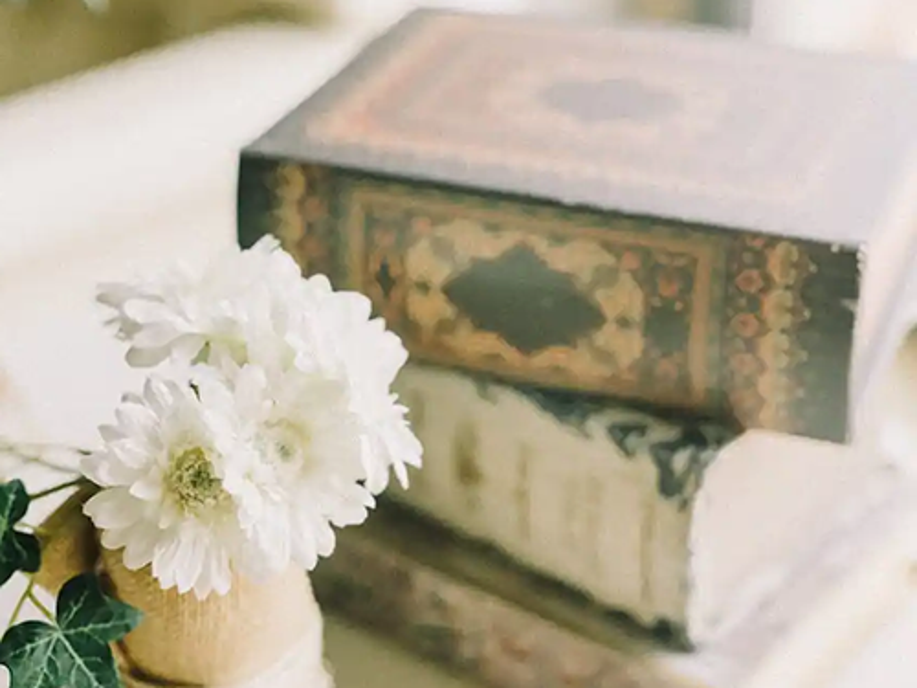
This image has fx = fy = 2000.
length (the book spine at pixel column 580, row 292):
196 mm
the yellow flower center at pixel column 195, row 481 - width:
16 mm
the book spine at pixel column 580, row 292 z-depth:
624 mm
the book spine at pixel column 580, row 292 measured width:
55 mm
